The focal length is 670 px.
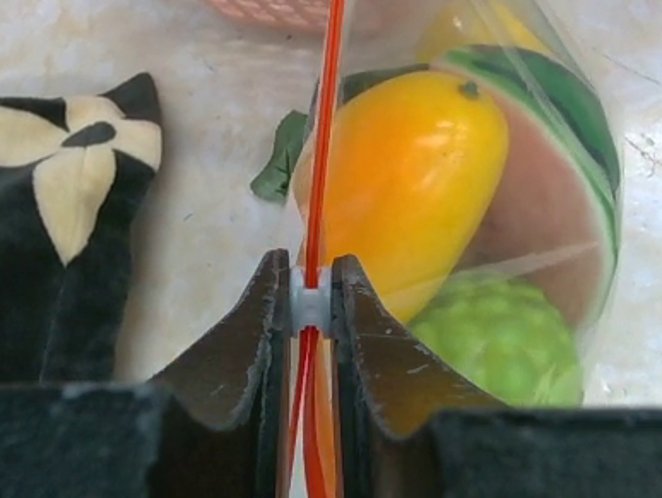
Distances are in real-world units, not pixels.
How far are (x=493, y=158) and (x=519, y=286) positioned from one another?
58mm

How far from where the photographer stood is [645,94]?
35.6 cm

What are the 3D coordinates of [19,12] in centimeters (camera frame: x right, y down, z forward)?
(-24.0, -18.2, 49.2)

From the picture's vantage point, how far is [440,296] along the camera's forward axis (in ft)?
0.824

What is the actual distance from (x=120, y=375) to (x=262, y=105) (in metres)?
0.191

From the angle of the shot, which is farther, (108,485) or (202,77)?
(202,77)

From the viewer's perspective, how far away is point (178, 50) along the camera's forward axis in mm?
445

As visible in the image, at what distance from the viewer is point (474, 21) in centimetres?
23.7

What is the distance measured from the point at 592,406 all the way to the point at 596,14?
38.7 cm

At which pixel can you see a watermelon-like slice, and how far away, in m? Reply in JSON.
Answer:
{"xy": [560, 136], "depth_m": 0.239}

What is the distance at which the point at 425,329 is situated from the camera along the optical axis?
0.815 feet

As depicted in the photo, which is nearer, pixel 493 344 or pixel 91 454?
pixel 91 454

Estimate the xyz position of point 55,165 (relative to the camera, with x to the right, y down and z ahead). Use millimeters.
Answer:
(-149, -45, 353)

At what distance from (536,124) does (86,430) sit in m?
0.227

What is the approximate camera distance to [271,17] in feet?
1.290

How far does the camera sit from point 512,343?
9.87 inches

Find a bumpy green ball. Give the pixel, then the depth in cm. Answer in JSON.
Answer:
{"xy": [500, 337], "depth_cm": 25.0}

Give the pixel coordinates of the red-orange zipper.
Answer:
(337,33)

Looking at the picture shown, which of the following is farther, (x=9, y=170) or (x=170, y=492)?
(x=9, y=170)

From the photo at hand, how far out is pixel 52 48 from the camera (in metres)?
0.477
